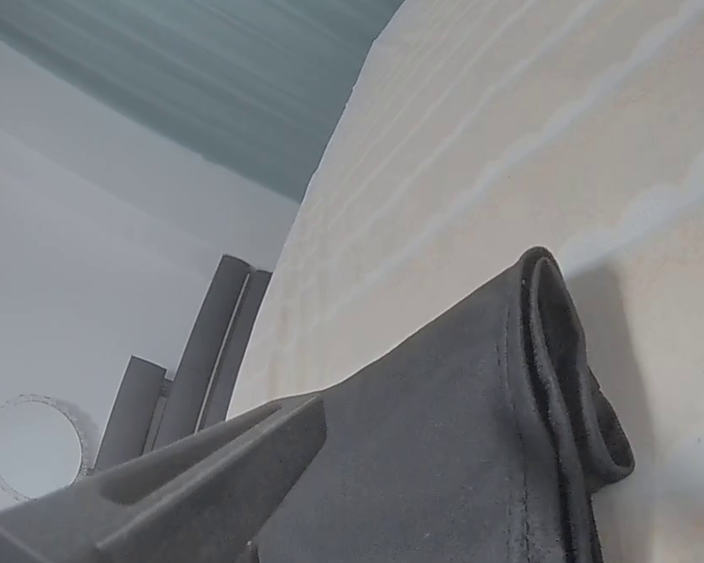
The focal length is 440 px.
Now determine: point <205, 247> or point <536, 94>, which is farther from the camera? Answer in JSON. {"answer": "point <205, 247>"}
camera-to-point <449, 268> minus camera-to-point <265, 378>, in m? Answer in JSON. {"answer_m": -0.37}
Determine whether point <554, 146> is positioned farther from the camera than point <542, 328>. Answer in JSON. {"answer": true}
